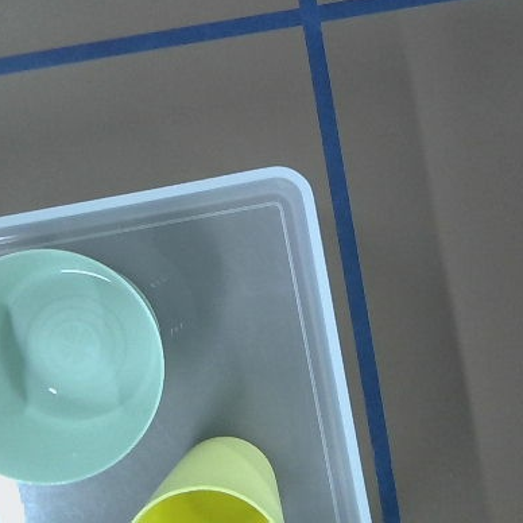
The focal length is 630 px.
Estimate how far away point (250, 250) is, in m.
0.352
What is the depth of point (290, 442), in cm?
35.5
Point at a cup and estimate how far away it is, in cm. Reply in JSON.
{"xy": [210, 487], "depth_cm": 28.1}
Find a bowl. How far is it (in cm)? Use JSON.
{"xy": [43, 365], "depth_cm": 35.3}
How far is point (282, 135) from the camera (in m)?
0.351
